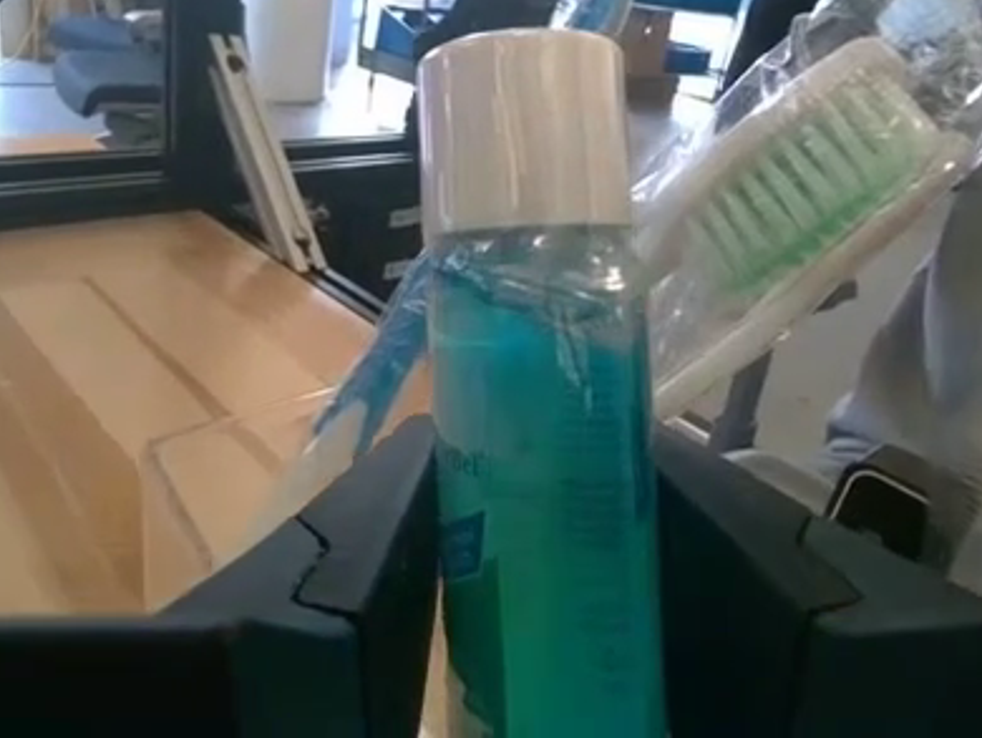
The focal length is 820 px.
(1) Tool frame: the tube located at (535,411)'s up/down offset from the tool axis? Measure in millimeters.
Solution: up: 16mm
